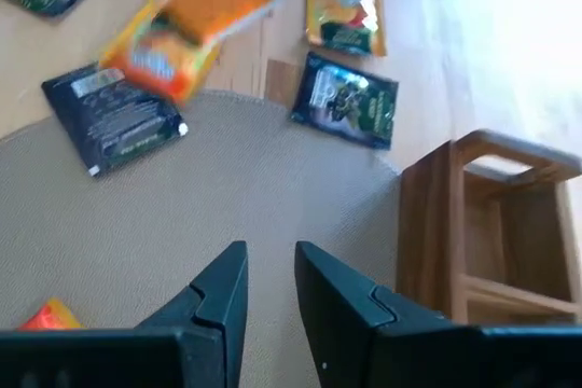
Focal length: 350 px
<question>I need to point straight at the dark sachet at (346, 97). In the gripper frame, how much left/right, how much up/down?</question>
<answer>right: 6.5 cm, then up: 3.3 cm</answer>
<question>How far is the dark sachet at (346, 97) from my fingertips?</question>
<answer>approximately 18.6 cm</answer>
